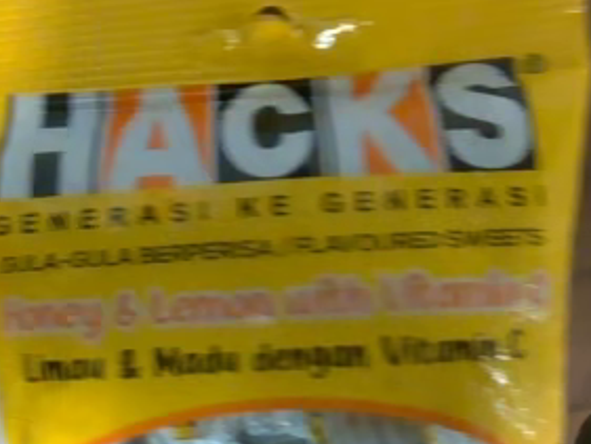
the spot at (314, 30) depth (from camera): 114 mm
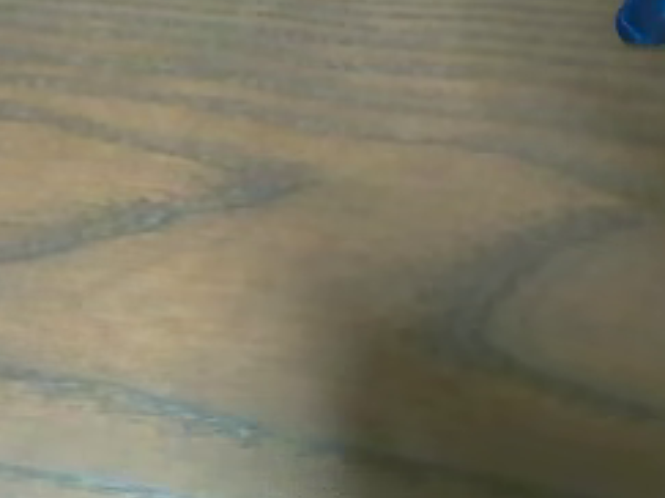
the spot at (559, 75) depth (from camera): 229 mm
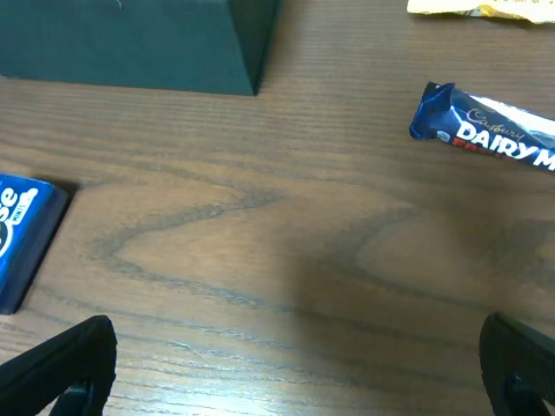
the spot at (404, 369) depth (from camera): 183 mm
